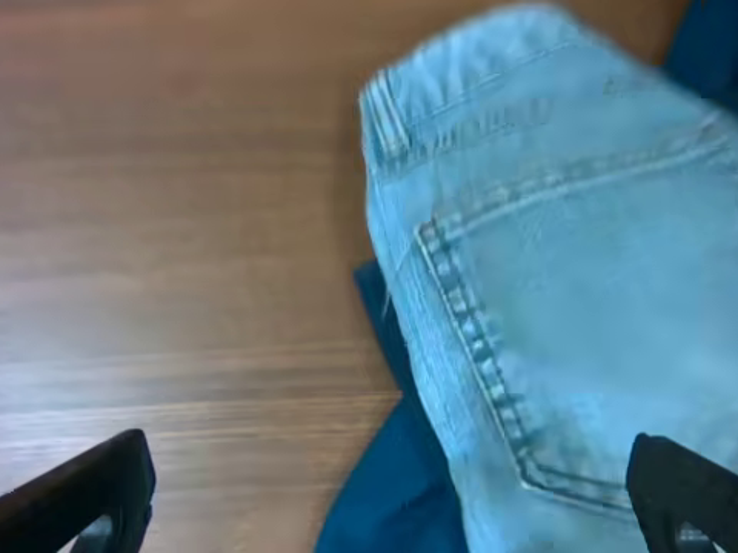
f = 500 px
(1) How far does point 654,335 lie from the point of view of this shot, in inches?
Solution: 6.3 inches
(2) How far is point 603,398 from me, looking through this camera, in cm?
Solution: 15.6 centimetres
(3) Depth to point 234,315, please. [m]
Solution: 0.245 metres
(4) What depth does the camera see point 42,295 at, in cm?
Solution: 25.3 centimetres
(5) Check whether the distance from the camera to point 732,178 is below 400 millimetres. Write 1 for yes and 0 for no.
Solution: 1
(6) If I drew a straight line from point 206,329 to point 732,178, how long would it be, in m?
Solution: 0.232 metres
